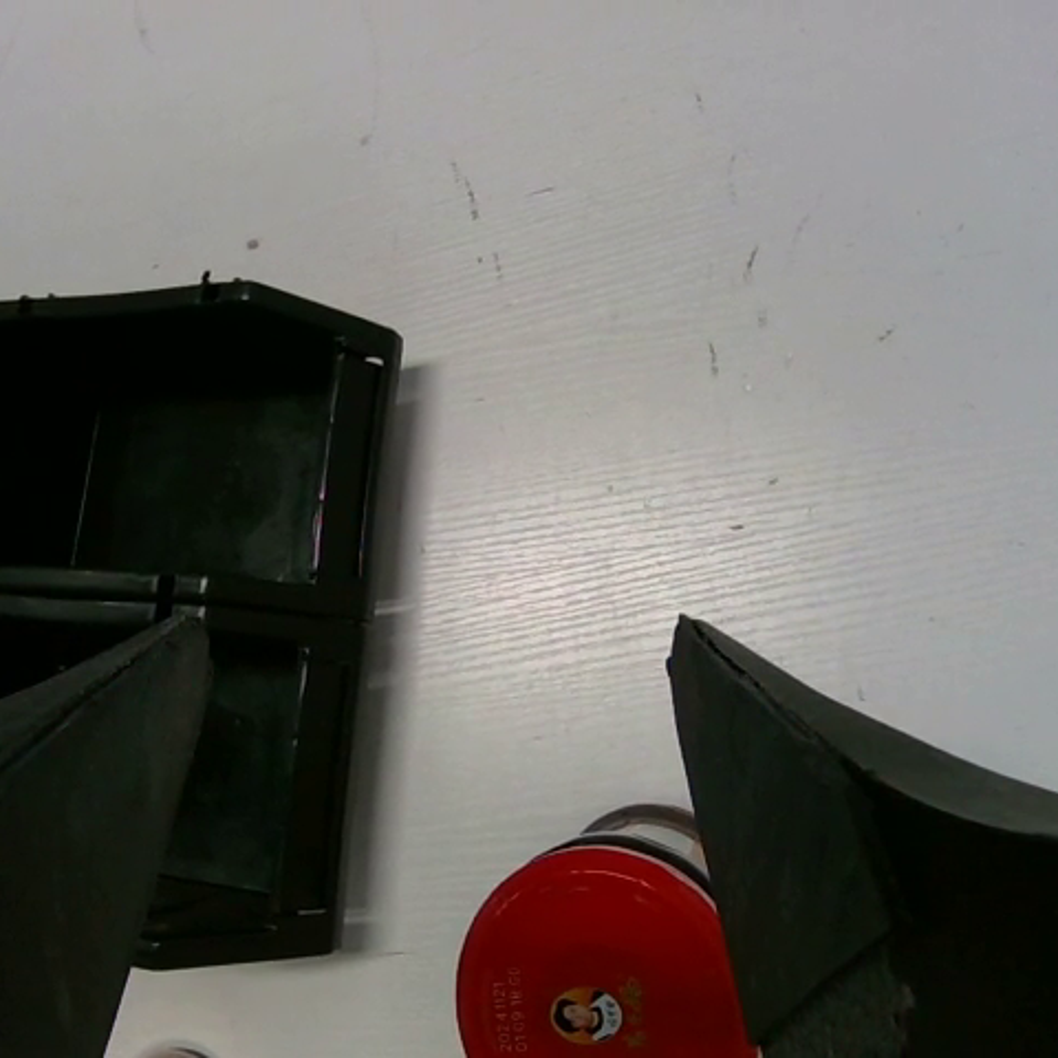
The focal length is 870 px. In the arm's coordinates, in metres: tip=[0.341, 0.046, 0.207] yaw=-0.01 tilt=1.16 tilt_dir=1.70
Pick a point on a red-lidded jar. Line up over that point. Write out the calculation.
Red-lidded jar: pixel (594, 948)
Where the gripper would land: (611, 706)
Offset right in the picture ≈ 0.016 m
Offset up in the picture ≈ -0.060 m
Picture right, in the arm's axes = (cos(yaw), sin(yaw)) = (cos(-0.01), sin(-0.01)) = (1.000, -0.010)
Picture up, in the arm's axes = (-sin(yaw), cos(yaw)) = (0.010, 1.000)
Move = offset right · picture right + offset up · picture up = 0.016 · (1.000, -0.010) + (-0.060) · (0.010, 1.000) = (0.015, -0.060) m
Goal = tip + move = (0.341, 0.046) + (0.015, -0.060) = (0.356, -0.014) m
Length of the move = √(0.015² + (-0.060)²) = 0.062 m
Lined up before the move (within 0.02 m)? 0.062 ≥ 0.02, so no
